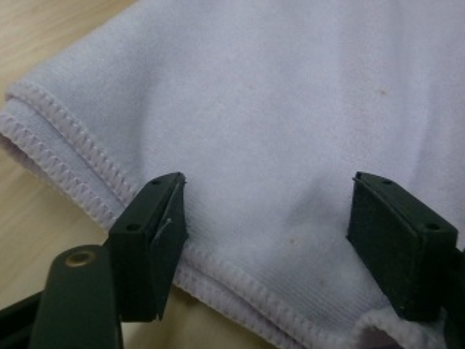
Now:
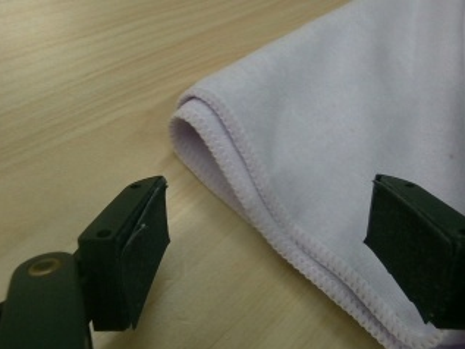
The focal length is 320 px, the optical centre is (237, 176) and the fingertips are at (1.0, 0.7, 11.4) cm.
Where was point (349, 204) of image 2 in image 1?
[240, 118]
